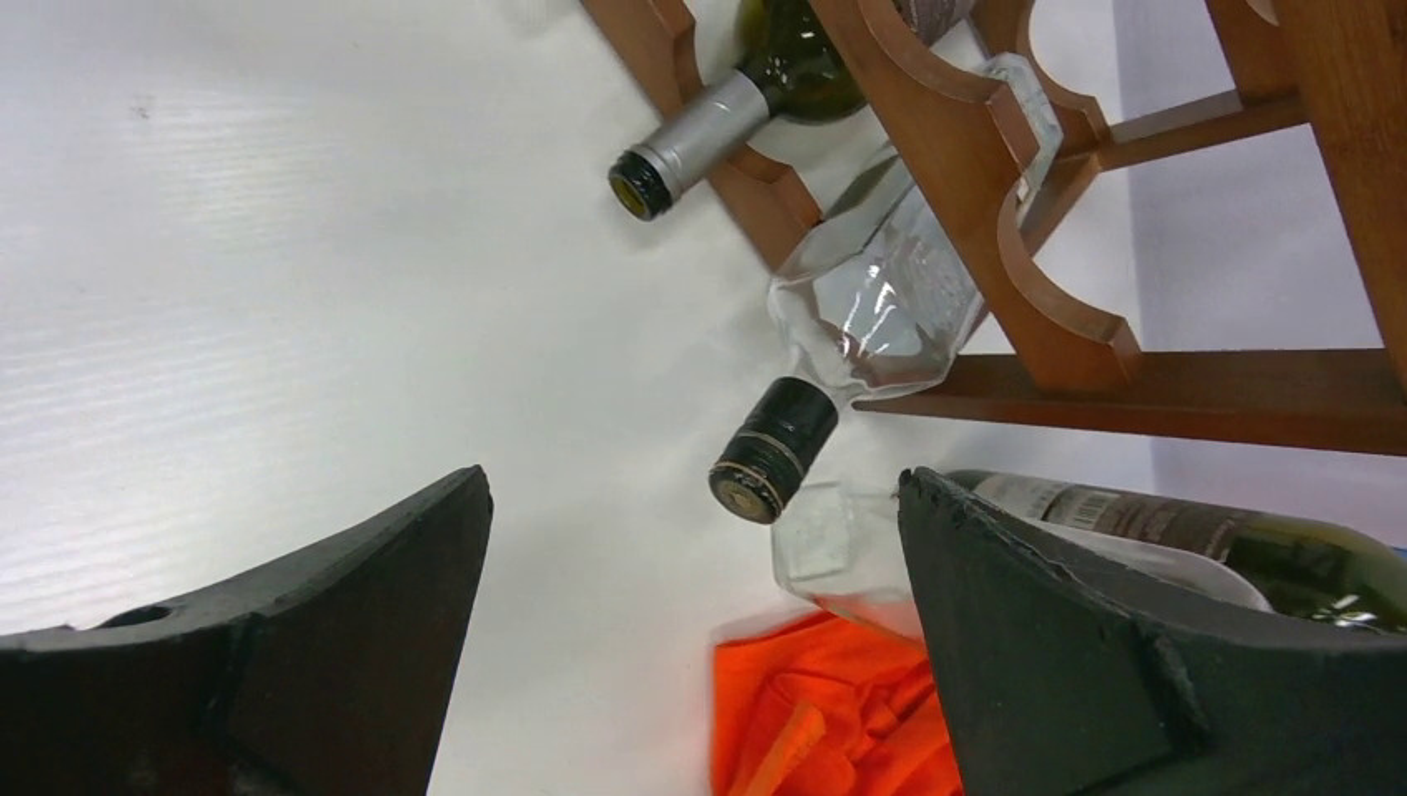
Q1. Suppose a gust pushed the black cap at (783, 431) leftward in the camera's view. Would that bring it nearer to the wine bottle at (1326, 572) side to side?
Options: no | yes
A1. no

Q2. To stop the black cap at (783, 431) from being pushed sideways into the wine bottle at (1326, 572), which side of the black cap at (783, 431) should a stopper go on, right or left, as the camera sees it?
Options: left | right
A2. right

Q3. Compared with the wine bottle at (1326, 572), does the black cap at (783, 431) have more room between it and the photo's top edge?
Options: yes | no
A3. no

